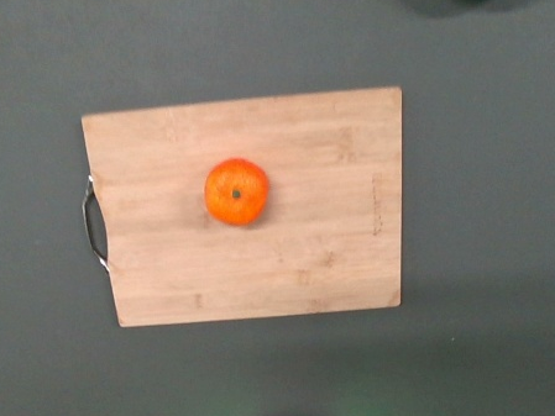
<question>I want to know how far the orange is from the camera. [millimeters]</question>
<answer>It's 460 mm away.</answer>
<question>how wide would u say the orange is
[millimeters]</question>
<answer>61 mm or so.</answer>
